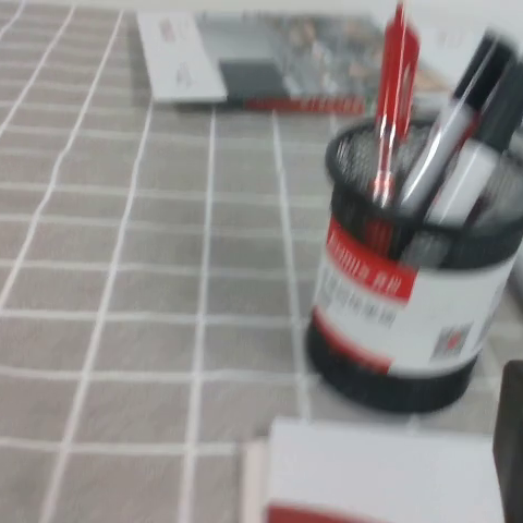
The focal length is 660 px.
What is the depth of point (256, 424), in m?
0.284
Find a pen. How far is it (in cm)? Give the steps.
Position in the image: (478, 155)
Edges: (471, 137), (501, 154)
Size in the image = sqrt((501 - 471)**2 + (154 - 137)**2) = 34 px
Physical size ~ 1.4 cm
Depth = focal length * physical size / size in the image = 660 * 1.4 / 34 = 27.2 cm
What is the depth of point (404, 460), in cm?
27.5
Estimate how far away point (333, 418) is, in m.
0.292
